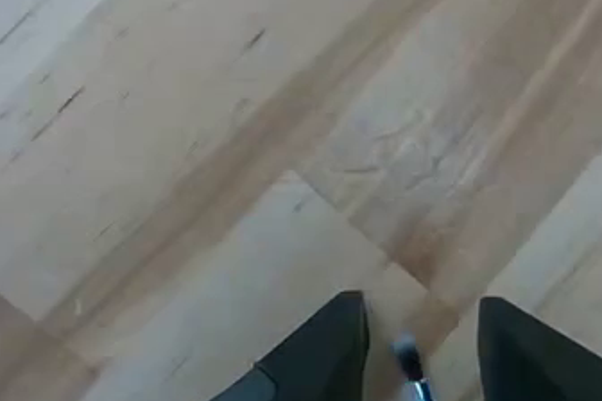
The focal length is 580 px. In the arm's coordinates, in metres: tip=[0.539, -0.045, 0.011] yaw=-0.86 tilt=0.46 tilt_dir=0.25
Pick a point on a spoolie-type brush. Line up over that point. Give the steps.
Spoolie-type brush: at (405, 351)
Going straight down, the gripper lands at: (429, 326)
Gap right in the picture ≈ -0.006 m
Gap up in the picture ≈ -0.003 m
Picture right, in the arm's axes = (cos(yaw), sin(yaw)) = (cos(-0.86), sin(-0.86)) = (0.652, -0.758)
Picture up, in the arm's axes = (-sin(yaw), cos(yaw)) = (0.758, 0.652)
Move = gap right · picture right + gap up · picture up = -0.006 · (0.652, -0.758) + (-0.003) · (0.758, 0.652) = (-0.006, 0.003) m
Target = tip + move = (0.539, -0.045) + (-0.006, 0.003) = (0.533, -0.042) m
Length of the move = √((-0.006)² + 0.003²) = 0.007 m
Lined up before moving (within 0.02 m)? 0.007 < 0.02, so yes
